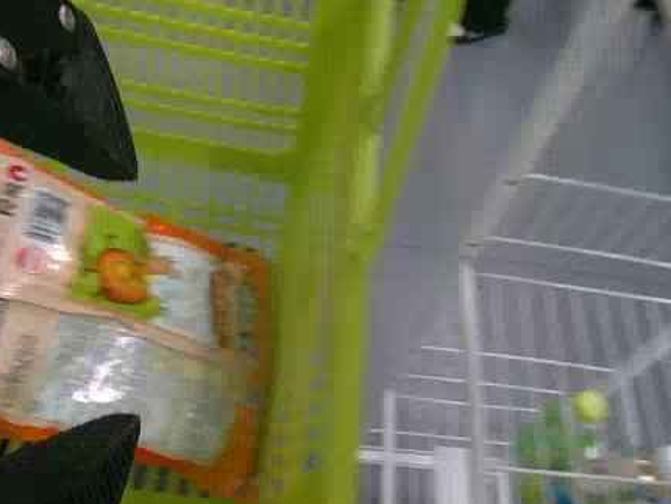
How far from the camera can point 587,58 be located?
13.63 inches

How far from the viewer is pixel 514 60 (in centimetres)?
190.7

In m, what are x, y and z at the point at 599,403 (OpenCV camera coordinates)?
(0.263, 0.151, 0.590)

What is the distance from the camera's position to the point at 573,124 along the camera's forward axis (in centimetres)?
180.3

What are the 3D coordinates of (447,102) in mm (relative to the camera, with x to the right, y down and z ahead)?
(319, -426, 1771)

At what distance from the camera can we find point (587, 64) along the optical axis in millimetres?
349

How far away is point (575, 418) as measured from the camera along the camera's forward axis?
59.9 cm

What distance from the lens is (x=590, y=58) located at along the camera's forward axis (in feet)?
1.136

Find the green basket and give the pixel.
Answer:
[340,315]

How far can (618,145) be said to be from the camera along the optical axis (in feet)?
5.839

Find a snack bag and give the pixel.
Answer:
[158,351]

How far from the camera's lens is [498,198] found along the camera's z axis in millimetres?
444
